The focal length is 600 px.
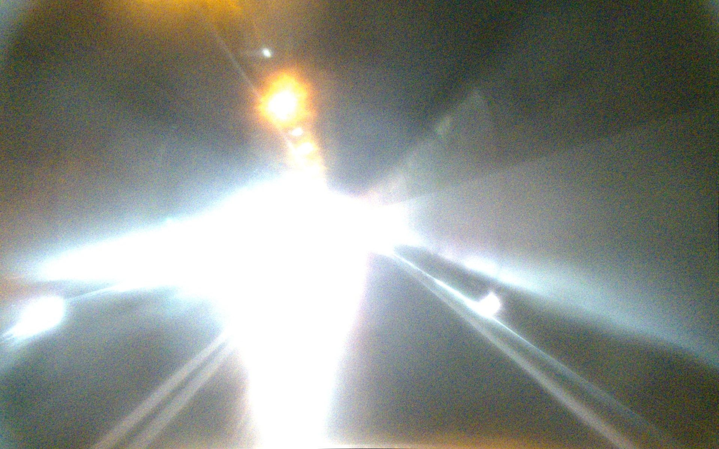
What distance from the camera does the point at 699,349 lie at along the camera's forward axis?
611cm

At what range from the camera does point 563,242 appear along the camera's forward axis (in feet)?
34.3

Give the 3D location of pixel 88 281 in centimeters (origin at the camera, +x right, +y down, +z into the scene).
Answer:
(-249, 52, 545)

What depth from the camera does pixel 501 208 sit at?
1510cm

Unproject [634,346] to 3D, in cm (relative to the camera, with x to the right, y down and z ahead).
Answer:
(310, 138, 696)

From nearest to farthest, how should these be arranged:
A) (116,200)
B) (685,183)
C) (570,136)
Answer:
(685,183) → (570,136) → (116,200)

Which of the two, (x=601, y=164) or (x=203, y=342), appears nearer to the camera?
(x=203, y=342)

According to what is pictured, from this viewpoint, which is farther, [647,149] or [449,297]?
[449,297]

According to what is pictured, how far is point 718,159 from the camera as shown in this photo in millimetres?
6193

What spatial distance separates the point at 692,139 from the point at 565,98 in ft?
11.9

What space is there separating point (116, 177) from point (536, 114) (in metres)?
11.9

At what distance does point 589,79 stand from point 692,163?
8.81 feet

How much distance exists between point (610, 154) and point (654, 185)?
1.25 metres

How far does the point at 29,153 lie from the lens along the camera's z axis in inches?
503

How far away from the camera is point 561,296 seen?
32.9 ft

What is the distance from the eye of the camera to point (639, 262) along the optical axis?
7.79 metres

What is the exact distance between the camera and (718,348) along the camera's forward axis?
591 cm

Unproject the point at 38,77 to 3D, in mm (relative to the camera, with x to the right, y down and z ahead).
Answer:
(-6571, -2757, 12160)

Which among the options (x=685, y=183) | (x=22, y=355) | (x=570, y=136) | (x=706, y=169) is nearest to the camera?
(x=22, y=355)

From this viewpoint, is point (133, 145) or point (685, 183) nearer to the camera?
point (685, 183)

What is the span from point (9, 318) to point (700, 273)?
638 cm

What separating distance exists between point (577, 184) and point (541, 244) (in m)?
1.65

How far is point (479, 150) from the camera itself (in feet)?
53.9
